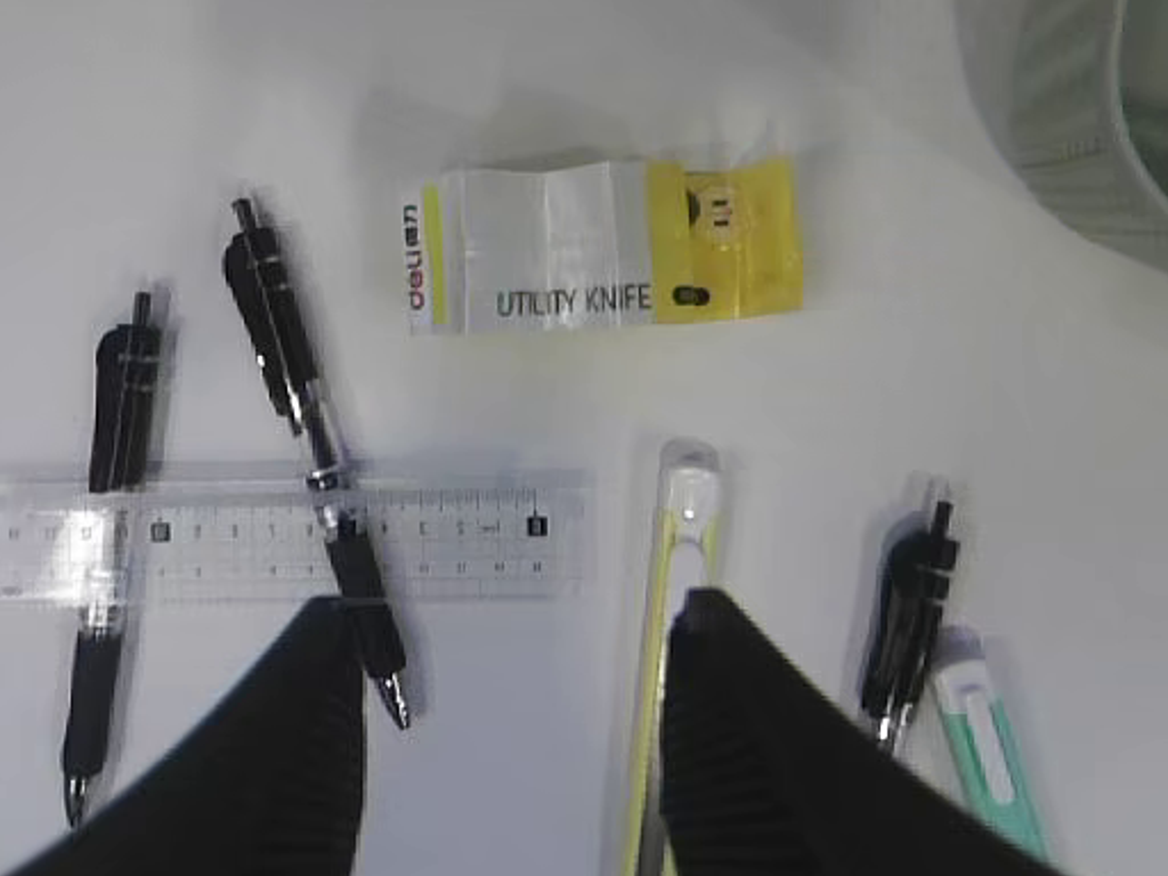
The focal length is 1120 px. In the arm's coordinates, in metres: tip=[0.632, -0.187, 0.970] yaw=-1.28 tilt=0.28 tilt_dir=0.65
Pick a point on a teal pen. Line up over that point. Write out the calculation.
Teal pen: pixel (975, 719)
Going straight down, the gripper lands at: (557, 374)
Gap right in the image ≈ 0.107 m
Gap up in the image ≈ -0.083 m
Image right, in the arm's axes = (cos(yaw), sin(yaw)) = (cos(-1.28), sin(-1.28)) = (0.287, -0.958)
Image up, in the arm's axes = (-sin(yaw), cos(yaw)) = (0.958, 0.287)
Move = gap right × image right + gap up × image up = 0.107 × (0.287, -0.958) + (-0.083) × (0.958, 0.287) = (-0.049, -0.126) m
New position = tip + move = (0.632, -0.187) + (-0.049, -0.126) = (0.583, -0.313) m
Length of the move = √((-0.049)² + (-0.126)²) = 0.135 m
Already lined up (within 0.02 m)? 0.135 ≥ 0.02, so no
